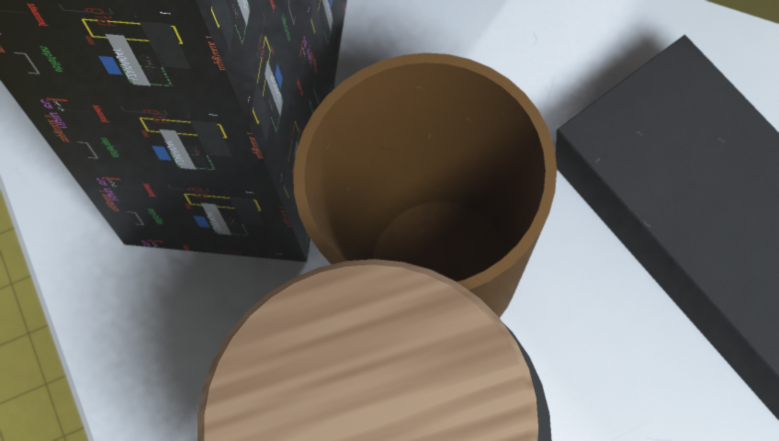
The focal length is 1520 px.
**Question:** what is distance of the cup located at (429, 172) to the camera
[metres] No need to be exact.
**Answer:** 0.47 m.

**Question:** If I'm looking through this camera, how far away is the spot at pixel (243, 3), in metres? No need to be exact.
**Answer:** 0.37 m.

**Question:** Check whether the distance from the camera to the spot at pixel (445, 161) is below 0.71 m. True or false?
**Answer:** True.

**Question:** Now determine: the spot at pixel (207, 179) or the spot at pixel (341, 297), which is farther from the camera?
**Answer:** The spot at pixel (207, 179).

